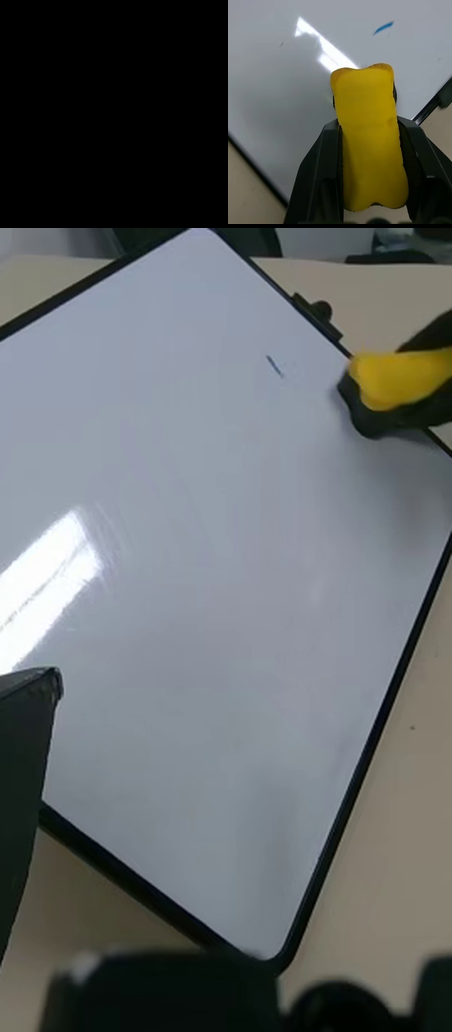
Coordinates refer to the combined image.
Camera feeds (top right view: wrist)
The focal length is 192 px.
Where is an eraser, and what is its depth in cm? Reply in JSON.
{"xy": [371, 137], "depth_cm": 7.8}
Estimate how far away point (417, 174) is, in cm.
6.5
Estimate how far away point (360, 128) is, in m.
0.080
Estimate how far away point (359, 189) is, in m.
0.073
